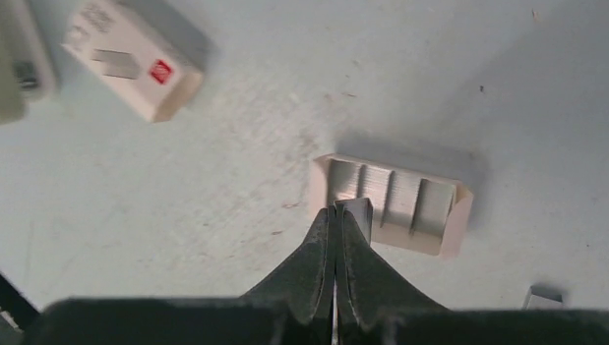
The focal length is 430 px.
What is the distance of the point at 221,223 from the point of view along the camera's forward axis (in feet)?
0.748

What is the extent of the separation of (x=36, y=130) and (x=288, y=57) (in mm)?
169

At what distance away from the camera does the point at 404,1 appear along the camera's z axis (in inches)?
5.98

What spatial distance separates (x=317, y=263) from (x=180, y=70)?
121 mm

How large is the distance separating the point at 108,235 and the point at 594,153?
25.9cm

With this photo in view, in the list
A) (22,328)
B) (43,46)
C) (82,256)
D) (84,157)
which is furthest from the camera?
(22,328)

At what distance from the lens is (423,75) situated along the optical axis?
6.26 inches

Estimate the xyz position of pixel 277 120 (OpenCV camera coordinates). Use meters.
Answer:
(-0.011, -0.023, 0.192)

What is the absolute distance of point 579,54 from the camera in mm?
136

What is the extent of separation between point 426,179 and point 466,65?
0.048 meters

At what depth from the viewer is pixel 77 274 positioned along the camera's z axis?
0.297 m

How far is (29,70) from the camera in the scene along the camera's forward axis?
228mm

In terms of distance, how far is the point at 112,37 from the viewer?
18.6 centimetres

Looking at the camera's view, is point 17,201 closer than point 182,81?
No

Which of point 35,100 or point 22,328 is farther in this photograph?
point 22,328

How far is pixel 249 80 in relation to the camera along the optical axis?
0.190 meters

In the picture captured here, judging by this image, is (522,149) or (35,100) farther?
(35,100)

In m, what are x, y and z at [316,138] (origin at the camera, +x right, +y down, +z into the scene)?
(0.006, -0.015, 0.187)

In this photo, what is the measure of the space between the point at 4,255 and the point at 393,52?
31.5cm

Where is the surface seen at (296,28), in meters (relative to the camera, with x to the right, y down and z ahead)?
(-0.003, -0.058, 0.172)

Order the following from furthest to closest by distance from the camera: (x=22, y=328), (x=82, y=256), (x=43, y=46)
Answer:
(x=22, y=328) > (x=82, y=256) > (x=43, y=46)

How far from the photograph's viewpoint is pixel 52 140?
0.836 feet

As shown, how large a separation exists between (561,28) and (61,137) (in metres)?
0.253
